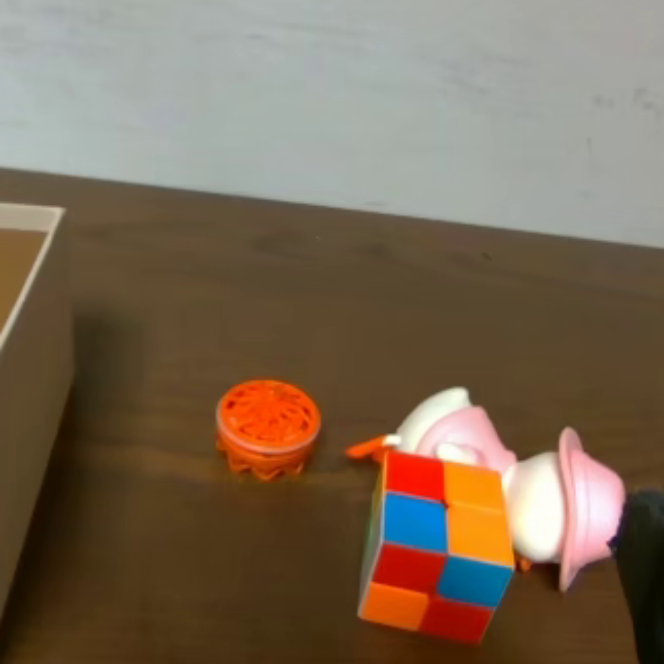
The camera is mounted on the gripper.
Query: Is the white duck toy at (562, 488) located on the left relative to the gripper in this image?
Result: no
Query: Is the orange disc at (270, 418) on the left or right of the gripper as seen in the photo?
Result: left
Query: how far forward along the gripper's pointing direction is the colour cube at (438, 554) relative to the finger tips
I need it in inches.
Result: 4 in
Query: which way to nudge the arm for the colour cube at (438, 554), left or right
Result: right
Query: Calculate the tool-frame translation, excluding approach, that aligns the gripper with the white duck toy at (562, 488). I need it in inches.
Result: right: 4 in / down: 5 in
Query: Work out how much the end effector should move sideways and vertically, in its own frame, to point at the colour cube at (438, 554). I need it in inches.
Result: right: 2 in / down: 5 in
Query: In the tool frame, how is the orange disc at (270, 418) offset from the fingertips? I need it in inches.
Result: left: 1 in / down: 5 in / forward: 8 in
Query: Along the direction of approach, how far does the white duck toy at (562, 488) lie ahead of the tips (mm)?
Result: 152 mm
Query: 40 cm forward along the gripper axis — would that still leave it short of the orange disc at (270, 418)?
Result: no
